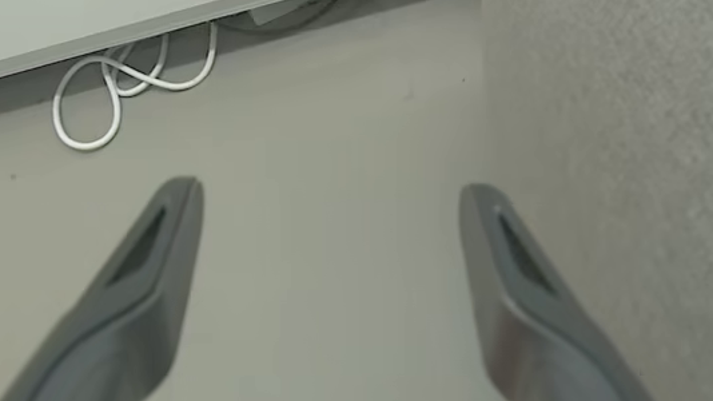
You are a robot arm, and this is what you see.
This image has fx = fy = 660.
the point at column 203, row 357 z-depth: 0.505 m
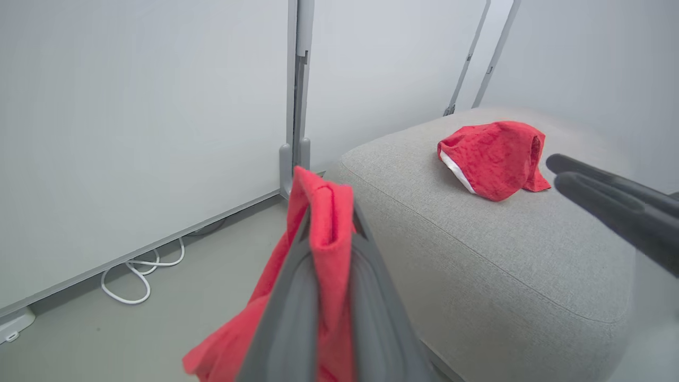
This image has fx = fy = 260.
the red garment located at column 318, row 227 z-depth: 0.074 m
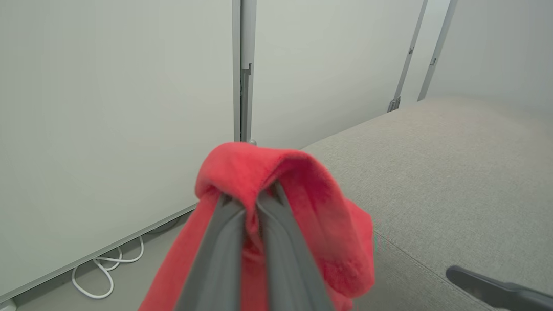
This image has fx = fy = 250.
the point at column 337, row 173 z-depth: 0.529 m
